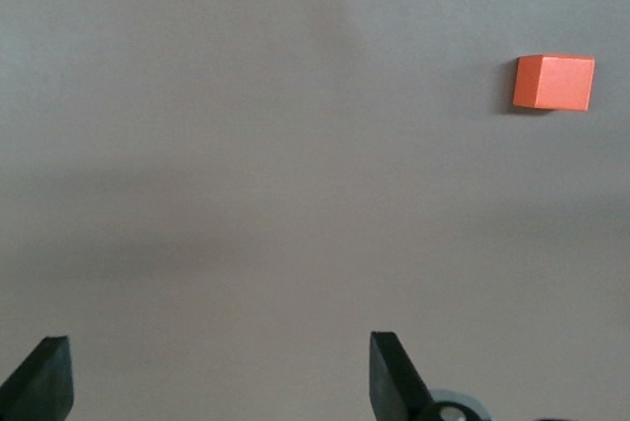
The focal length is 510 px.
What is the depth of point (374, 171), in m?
0.526
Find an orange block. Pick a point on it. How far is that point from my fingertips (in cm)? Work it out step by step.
Where the fingertips would meet: pixel (223, 342), depth ≈ 16.4 cm
Orange block: pixel (553, 81), depth ≈ 46.1 cm
Forward = object depth − fingertip depth = 46.1 − 16.4 = 29.7 cm
Right of the fingertips ≈ 28.5 cm
Down from the fingertips ≈ -12.7 cm
Straight-line distance = √(forward² + right² + down²) = √(29.7² + 28.5² + (-12.7)²) = 43.1 cm
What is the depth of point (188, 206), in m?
0.545
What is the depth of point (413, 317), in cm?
54.7
